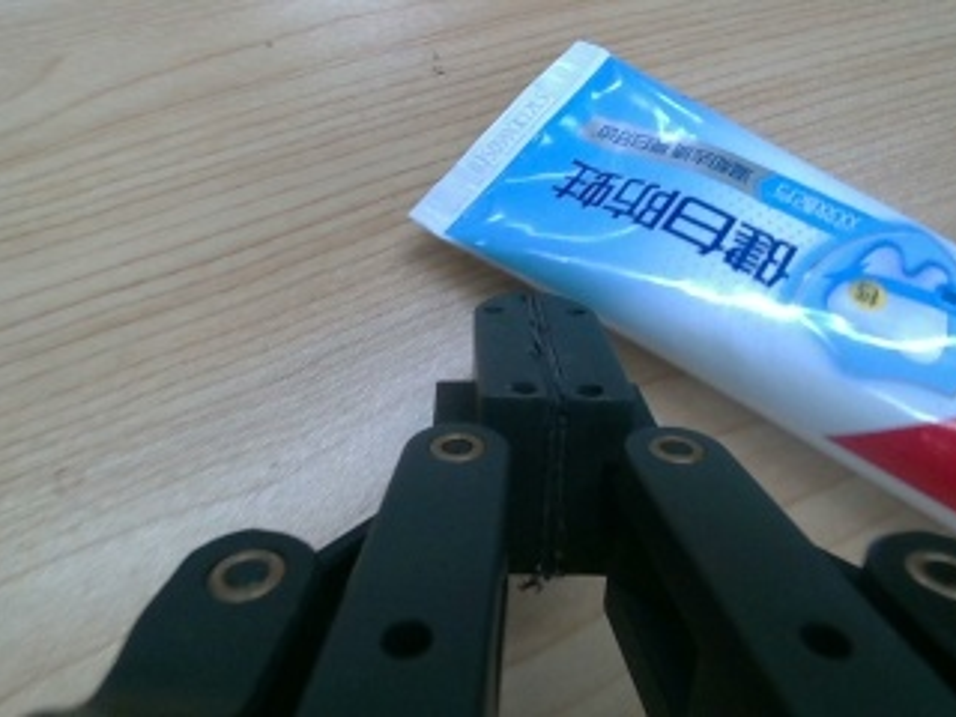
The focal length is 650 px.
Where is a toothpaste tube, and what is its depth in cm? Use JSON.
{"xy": [924, 365], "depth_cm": 9.4}
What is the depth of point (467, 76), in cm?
13.9
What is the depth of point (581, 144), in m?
0.120
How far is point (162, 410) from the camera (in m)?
0.110
